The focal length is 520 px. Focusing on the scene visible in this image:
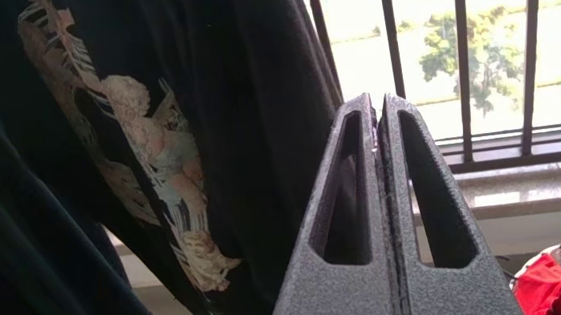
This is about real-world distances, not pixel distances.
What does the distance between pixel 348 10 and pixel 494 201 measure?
0.54m

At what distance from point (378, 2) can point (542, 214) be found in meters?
0.60

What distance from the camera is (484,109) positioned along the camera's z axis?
1098 mm

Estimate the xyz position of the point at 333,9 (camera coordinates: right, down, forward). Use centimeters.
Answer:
(9.8, -27.8, 95.5)

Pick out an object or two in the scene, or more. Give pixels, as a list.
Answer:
- black printed T-shirt [120,102]

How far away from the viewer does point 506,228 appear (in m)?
1.17

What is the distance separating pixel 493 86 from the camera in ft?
3.45

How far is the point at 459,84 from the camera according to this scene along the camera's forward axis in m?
1.02

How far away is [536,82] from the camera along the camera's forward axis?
3.389 ft

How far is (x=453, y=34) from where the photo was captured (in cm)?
96.7

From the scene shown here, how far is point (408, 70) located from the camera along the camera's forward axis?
103.9 centimetres

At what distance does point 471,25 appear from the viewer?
0.95m

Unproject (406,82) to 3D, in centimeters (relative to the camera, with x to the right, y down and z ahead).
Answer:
(26.1, -15.7, 106.2)
